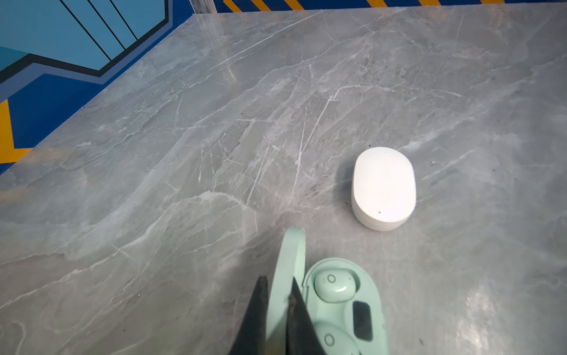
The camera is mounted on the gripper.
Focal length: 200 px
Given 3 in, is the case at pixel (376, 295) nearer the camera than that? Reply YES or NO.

NO.

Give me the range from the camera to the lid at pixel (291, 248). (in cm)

Around 9.5 cm.

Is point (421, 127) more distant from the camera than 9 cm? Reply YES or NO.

YES.

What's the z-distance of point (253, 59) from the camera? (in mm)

Around 316 mm.

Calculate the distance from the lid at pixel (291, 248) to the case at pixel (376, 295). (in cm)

Around 5.3 cm.

